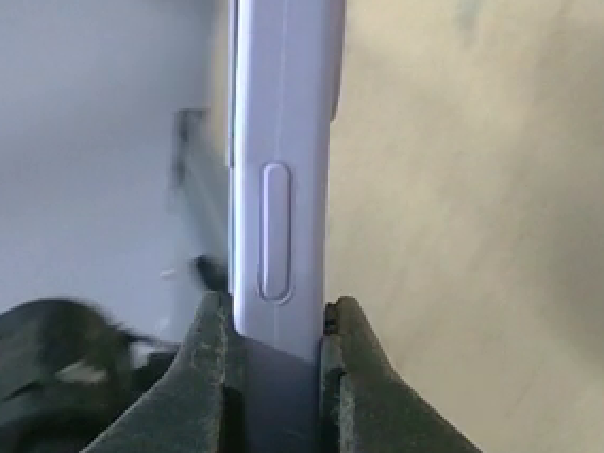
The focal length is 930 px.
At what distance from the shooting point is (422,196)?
1.061 feet

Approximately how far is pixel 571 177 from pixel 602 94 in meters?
0.02

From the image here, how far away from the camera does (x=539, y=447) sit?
25.5 cm

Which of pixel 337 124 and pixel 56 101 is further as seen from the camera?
pixel 56 101

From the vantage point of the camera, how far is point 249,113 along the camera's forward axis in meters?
0.11

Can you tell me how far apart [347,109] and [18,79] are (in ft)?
1.14

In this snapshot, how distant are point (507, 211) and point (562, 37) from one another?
0.05 m

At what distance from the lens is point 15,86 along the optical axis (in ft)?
2.14

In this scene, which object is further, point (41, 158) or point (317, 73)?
point (41, 158)

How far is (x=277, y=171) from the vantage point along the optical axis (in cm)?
11.3

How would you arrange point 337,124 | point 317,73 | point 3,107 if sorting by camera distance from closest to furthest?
point 317,73 < point 337,124 < point 3,107

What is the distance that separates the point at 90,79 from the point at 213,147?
113 mm

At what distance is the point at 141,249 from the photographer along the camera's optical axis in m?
0.75

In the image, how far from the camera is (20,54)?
64.2 cm

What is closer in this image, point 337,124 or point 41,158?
point 337,124

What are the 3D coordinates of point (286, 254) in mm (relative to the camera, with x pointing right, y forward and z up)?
(-2, 115, -3)

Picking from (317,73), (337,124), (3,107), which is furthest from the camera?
(3,107)

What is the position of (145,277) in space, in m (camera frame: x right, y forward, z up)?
(-0.129, 0.761, -0.042)

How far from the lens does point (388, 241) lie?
0.35 meters

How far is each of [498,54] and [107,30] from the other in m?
0.44

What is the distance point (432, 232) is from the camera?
31.4 cm

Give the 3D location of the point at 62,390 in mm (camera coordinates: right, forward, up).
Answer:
(-101, 389, -69)
